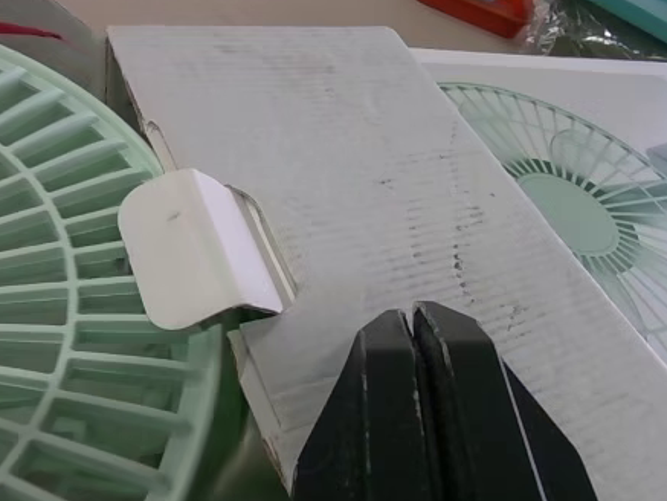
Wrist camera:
distance to pixel (2, 229) minus distance to pixel (29, 483): 2.7cm
dist pixel (113, 144) to pixel (423, 203): 6.7cm
which farther pixel (423, 203) vs pixel (644, 463): pixel (423, 203)
d(pixel (335, 75), pixel (380, 338)): 9.6cm
pixel (113, 144) camera range: 11.6cm
